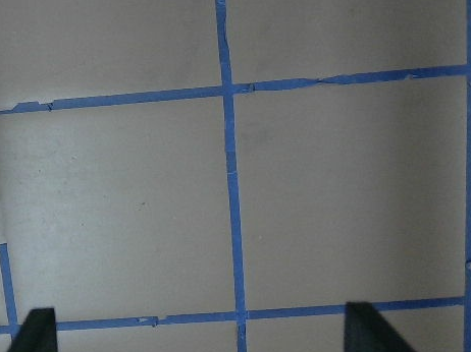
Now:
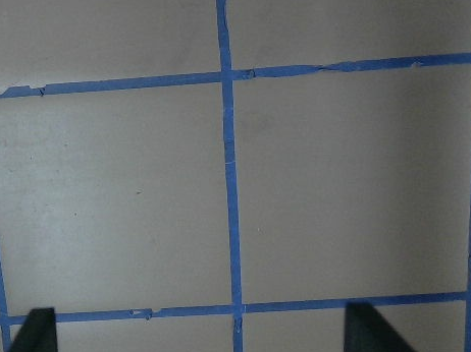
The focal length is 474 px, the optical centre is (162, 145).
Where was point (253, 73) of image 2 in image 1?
[253, 87]
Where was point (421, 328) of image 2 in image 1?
[421, 332]
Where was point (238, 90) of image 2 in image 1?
[238, 103]
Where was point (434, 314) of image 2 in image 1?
[433, 319]
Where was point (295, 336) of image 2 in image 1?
[297, 341]
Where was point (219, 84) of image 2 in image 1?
[220, 98]
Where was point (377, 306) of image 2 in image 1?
[377, 309]
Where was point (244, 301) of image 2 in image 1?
[247, 308]
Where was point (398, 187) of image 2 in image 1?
[395, 195]
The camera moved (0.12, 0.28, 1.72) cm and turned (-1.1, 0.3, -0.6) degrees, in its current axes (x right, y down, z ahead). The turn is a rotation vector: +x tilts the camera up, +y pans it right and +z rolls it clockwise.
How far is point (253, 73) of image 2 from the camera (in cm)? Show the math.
Same point in image 1: (253, 87)
Lens distortion: small
Corrected for the turn = (253, 87) rotated by (1.1, -0.3, 0.6) degrees = (251, 79)
Parallax in y = 79 - 73 = 6 px, too small to triangulate
Depth by eye ≈ 45.2 cm
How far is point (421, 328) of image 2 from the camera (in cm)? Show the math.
Same point in image 1: (421, 332)
Lens distortion: small
Corrected for the turn = (421, 332) rotated by (1.1, -0.3, 0.6) degrees = (414, 324)
Parallax in x = 414 - 421 = -7 px, too small to triangulate
Depth by eye ≈ 48.8 cm
